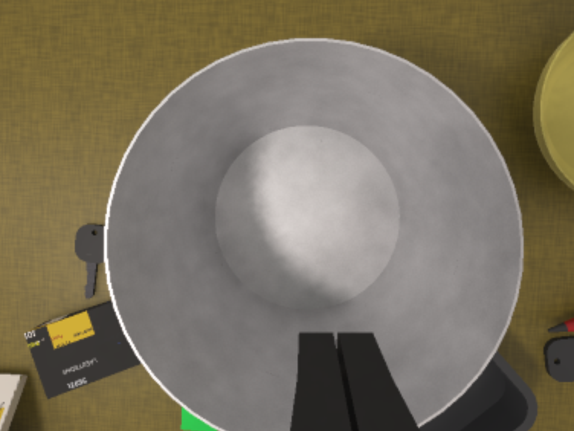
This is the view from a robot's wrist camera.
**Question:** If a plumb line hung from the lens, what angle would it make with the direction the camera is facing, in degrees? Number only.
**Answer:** 7

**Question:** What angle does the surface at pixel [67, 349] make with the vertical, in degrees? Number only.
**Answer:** 80

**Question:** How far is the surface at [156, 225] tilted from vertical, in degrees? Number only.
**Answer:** 6

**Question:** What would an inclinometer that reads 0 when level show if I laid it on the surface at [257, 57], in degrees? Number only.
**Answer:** 89

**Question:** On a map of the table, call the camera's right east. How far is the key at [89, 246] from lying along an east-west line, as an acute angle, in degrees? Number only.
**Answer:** 82

